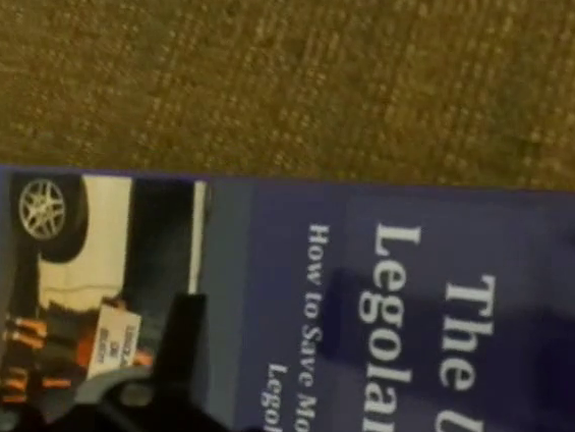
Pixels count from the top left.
Of the two, point x=26, y=65 and point x=479, y=51, the farther is point x=26, y=65.
In the comparison between point x=156, y=419 and point x=54, y=4, the closer to the camera is point x=156, y=419.
The camera's distance to point x=436, y=48 comes out to 232 millimeters.
The depth of point x=97, y=118 is 254 millimeters.
The range from the camera to point x=536, y=172 is 213 millimeters.
